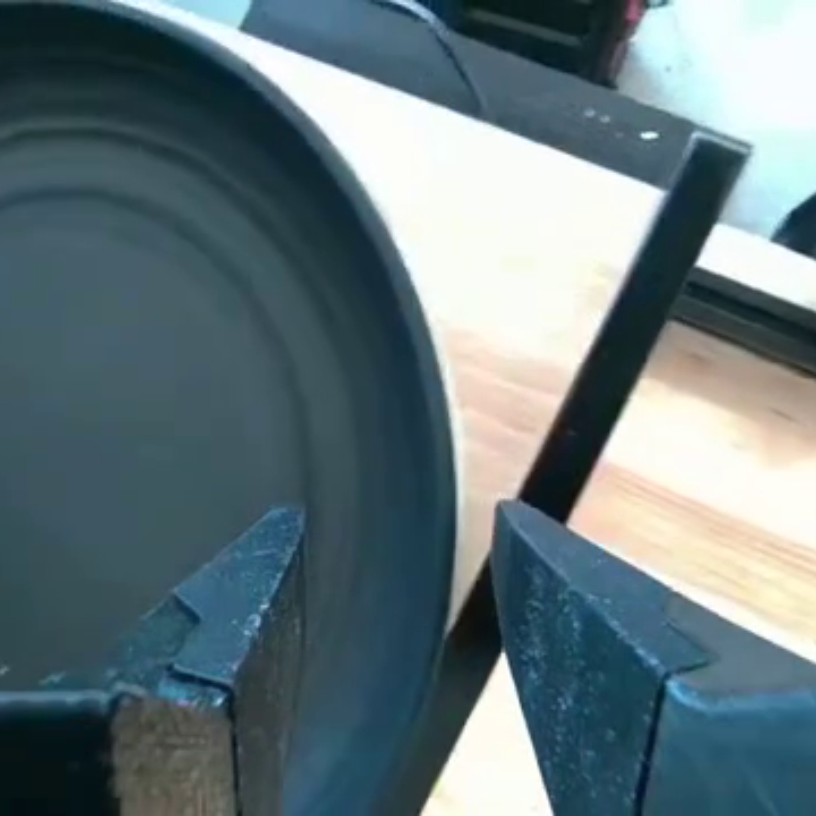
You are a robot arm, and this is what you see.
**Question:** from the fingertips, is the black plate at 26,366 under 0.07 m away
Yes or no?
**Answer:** no

